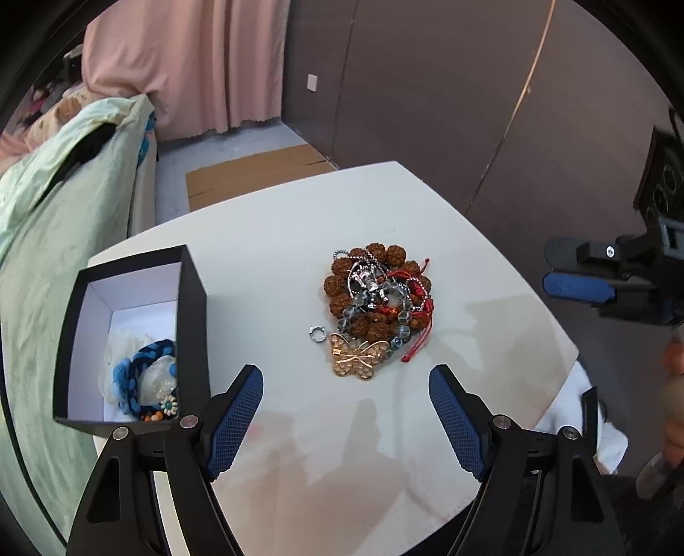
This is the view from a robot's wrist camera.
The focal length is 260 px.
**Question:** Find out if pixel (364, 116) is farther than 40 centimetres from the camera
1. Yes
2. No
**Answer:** 1

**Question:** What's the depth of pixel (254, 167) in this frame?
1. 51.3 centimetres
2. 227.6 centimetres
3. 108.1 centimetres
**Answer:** 3

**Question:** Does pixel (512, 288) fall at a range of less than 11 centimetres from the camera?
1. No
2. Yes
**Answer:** 1

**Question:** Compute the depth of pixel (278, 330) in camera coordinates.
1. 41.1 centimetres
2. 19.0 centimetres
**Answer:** 2

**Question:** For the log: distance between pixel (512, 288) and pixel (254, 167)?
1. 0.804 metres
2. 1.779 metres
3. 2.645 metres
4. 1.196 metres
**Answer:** 4

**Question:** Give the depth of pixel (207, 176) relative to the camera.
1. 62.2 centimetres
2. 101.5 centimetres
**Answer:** 2

